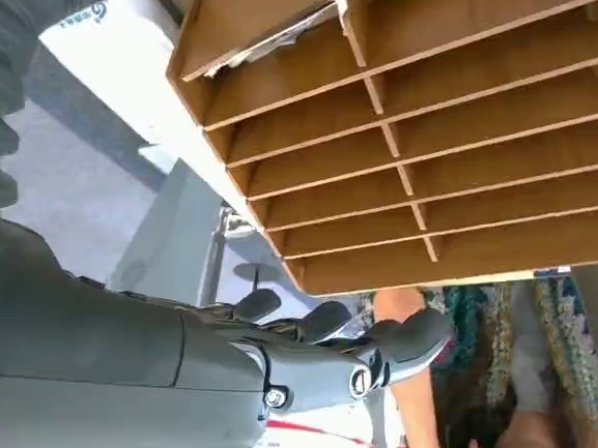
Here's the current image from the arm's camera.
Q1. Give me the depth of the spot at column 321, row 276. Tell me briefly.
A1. Somewhere near 12.5 inches.

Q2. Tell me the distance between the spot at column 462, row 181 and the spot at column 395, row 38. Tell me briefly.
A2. roughly 3.2 inches

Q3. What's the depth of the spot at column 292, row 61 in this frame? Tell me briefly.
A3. 9.6 inches, roughly.

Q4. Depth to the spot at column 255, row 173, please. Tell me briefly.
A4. Close to 11.5 inches.

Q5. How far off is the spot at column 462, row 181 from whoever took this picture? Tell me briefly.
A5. 9.3 inches.

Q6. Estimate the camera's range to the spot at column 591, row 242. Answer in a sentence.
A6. It's 9.5 inches away.

